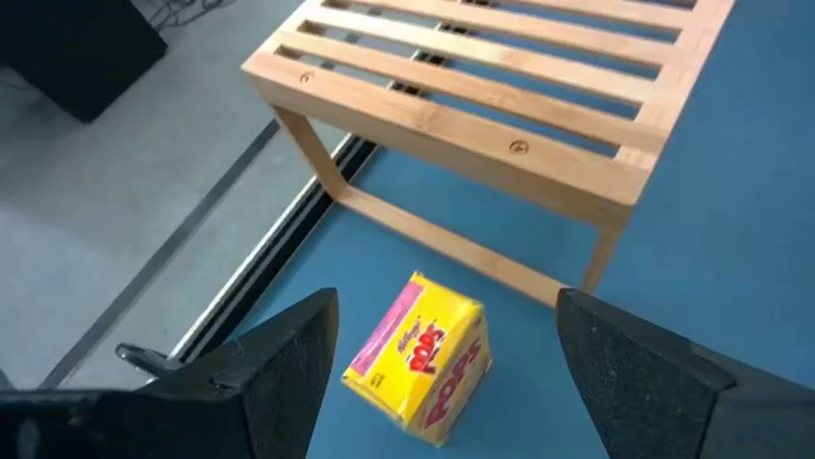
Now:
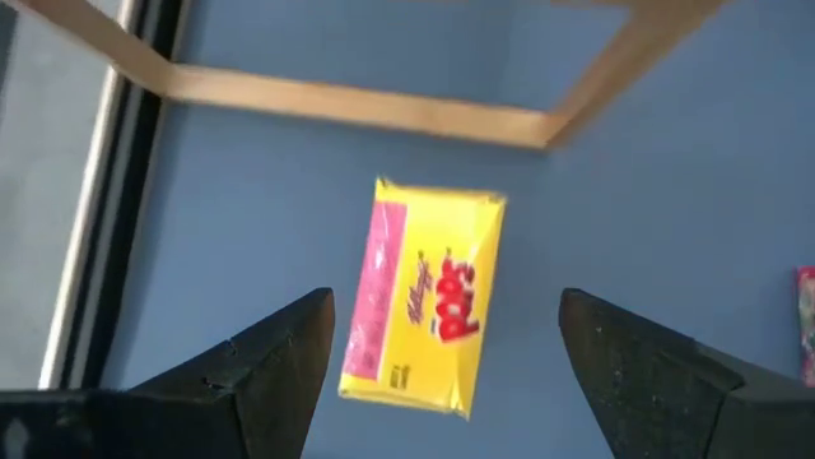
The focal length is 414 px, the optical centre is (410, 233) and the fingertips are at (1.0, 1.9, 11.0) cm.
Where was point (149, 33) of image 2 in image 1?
[343, 164]
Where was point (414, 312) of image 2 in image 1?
[401, 346]
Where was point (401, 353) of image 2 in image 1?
[383, 366]
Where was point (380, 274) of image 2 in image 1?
[392, 320]
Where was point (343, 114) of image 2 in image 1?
[433, 243]
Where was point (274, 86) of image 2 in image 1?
[398, 213]
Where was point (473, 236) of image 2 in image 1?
[454, 318]
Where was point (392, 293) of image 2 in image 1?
[394, 331]
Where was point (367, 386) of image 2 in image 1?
[357, 379]
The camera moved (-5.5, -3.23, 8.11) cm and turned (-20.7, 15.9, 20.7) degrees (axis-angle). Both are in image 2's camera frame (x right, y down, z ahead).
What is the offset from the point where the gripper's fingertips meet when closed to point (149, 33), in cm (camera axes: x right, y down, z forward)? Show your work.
Match in image 1: (343, 164)
Lens distortion: small
Corrected for the turn = (343, 164) rotated by (20.7, -15.9, -20.7) degrees = (142, 39)
Disparity in x = 142 − 149 = -7 px, too small to triangulate
Estimated depth ≈ 25.3 cm
Right of the camera ≈ -16.2 cm
Down from the camera ≈ -12.4 cm
From the fingertips = (right, down, depth) − fingertips = (-16.2, -12.4, 25.3) − (1.0, 1.9, 11.0) = (-17.2, -14.3, 14.3) cm
If I closed now, would that point be between the fingertips? no
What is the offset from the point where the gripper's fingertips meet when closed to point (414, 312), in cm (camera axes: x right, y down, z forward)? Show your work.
Match in image 1: (401, 346)
Lens distortion: small
Corrected for the turn = (401, 346) rotated by (20.7, -15.9, -20.7) degrees = (300, 214)
Disparity in x = 300 − 414 = -114 px
Pixels from centre = 300 − 410 = -110 px
Depth = (focal length × move right − pixels from centre × move ahead) ÷ disparity = (414 × (-5.5) − (-110) × 8.11) ÷ (-114) = (-2277 − (-892.1)) ÷ (-114) = -1384.9 ÷ (-114) = 12.1 cm
Right of the camera = (x − centre x) × depth ÷ focal length = (414 − 410) × 12.1 ÷ 414 = 0.1 cm
Down from the camera = (y − centre y) × depth ÷ focal length = (312 − 233) × 12.1 ÷ 414 = 2.3 cm
From the fingertips = (right, down, depth) − fingertips = (0.1, 2.3, 12.1) − (1.0, 1.9, 11.0) = (-0.9, 0.4, 1.1) cm
If I closed now, would that point be between the fingertips? maybe
